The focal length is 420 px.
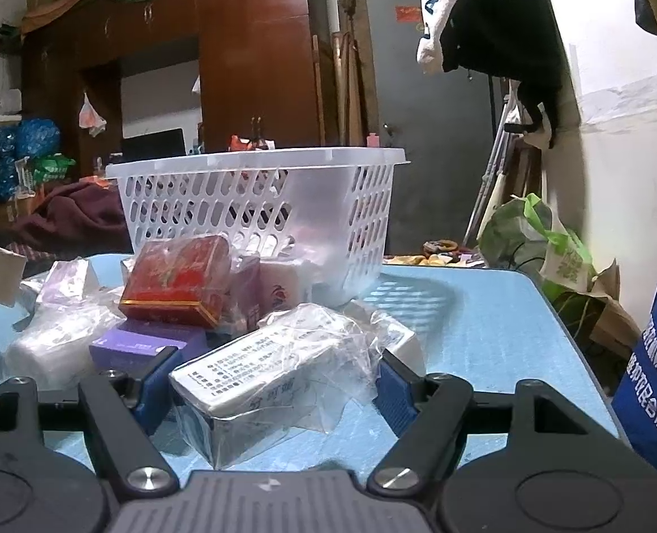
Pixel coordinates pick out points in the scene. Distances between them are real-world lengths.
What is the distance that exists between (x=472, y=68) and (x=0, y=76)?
12.866 ft

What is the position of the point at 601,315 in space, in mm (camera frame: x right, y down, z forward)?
(457, 82, 591)

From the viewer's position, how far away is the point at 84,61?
2.553 m

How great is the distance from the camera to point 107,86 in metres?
2.876

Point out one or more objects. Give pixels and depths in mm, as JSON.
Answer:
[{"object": "red box", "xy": [176, 285], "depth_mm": 205}, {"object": "table", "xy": [496, 324], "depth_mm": 291}]

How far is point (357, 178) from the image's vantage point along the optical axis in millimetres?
313

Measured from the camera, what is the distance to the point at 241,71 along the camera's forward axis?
92.63 inches

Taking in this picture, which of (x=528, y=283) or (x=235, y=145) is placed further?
(x=235, y=145)

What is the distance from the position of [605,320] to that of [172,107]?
3170 millimetres

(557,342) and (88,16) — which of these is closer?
(557,342)

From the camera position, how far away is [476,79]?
238.4 centimetres

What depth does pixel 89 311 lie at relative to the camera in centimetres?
21.0

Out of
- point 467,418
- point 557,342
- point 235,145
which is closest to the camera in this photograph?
point 467,418

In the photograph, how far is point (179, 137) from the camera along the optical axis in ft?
9.341

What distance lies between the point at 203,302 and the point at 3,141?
11.442 ft

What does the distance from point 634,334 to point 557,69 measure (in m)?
0.864

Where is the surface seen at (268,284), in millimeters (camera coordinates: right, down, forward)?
(-38, 12, 269)

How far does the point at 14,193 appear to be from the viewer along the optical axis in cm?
249.7
